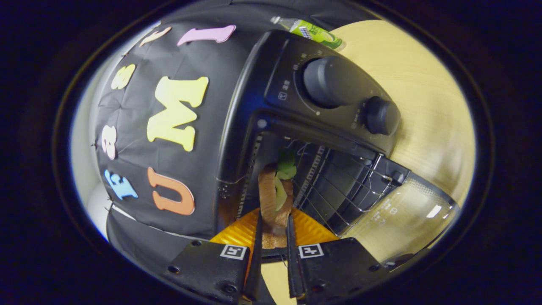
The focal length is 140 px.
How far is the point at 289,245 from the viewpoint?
0.233 ft

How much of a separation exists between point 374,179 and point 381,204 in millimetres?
45

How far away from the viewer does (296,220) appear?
0.107m

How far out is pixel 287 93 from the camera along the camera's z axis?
2.60 inches

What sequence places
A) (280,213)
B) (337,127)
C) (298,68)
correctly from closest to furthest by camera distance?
1. (298,68)
2. (337,127)
3. (280,213)

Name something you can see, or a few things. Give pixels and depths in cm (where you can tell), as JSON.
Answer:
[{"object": "wire rack", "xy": [338, 186]}, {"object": "light wooden table", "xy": [427, 106]}, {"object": "black toaster oven", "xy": [271, 84], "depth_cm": 6.0}, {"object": "green-labelled plastic bottle", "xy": [313, 31]}]

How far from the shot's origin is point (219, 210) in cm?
8.6

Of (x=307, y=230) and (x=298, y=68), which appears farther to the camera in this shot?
(x=307, y=230)

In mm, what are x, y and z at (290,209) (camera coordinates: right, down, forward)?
(15, 60, 119)

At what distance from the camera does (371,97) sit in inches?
3.09

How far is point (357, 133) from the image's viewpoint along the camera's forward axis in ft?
0.293

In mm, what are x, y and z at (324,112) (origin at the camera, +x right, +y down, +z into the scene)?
(30, -29, 76)

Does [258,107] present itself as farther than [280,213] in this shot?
No

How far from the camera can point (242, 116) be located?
0.066 metres

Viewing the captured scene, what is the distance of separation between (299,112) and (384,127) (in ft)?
0.227

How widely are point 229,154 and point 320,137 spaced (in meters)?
0.057

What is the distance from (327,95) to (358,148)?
0.212 feet

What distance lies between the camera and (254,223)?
0.339 feet
